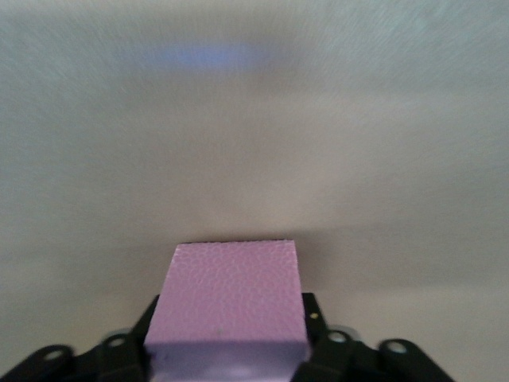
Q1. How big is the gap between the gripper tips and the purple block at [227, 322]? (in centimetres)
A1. 5.0

